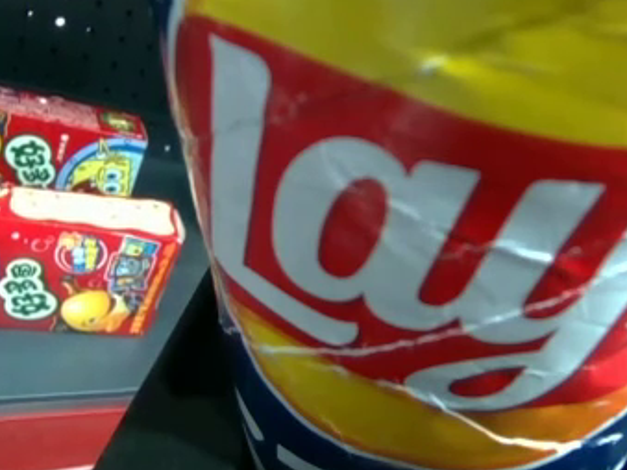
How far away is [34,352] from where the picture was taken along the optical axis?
1.325 ft

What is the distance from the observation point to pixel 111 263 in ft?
1.326

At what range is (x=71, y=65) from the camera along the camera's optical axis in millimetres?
599

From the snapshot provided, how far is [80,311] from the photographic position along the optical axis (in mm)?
420

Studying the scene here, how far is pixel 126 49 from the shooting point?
60.8 centimetres

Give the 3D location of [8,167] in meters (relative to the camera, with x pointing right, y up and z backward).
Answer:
(-0.228, 0.051, -0.467)

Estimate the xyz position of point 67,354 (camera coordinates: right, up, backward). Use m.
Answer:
(-0.163, -0.079, -0.414)

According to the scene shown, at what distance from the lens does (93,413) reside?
40.2cm

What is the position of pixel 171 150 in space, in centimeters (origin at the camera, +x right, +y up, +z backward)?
(-15.3, 9.1, -66.0)

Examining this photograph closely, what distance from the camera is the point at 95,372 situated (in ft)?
1.352

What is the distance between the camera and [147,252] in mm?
409

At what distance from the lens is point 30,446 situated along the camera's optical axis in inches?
15.26
